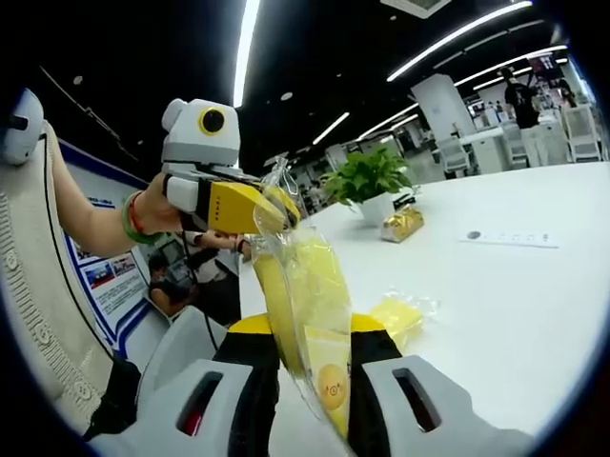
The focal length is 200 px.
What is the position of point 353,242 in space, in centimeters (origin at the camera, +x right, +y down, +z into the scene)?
(19.0, 7.0, 80.9)

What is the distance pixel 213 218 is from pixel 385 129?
5.94 metres

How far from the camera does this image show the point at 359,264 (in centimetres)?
59.9

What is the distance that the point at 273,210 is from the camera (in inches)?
3.82

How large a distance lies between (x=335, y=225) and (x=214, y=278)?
86.4 centimetres

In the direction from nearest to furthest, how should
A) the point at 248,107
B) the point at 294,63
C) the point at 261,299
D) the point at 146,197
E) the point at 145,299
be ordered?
the point at 146,197 → the point at 261,299 → the point at 145,299 → the point at 294,63 → the point at 248,107

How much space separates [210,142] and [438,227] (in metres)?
0.64

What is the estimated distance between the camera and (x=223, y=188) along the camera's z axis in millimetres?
102

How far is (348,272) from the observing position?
22.97 inches

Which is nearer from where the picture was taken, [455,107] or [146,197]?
[146,197]

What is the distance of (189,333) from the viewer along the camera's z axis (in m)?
0.34

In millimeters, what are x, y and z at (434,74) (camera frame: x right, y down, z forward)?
(3342, -3953, 3344)

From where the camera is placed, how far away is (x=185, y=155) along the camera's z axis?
15.0 cm

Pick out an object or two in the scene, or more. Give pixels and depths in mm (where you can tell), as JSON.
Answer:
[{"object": "white power strip", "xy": [513, 238]}, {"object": "clear plastic bag", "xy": [303, 286]}, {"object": "potted plant", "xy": [367, 179], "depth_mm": 741}, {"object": "gold wrapped box", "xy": [400, 224], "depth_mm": 593}]

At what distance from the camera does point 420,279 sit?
38.0cm

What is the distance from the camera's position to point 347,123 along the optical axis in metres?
5.13

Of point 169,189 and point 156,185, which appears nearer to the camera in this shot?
point 169,189

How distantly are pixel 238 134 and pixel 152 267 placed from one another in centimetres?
241.9
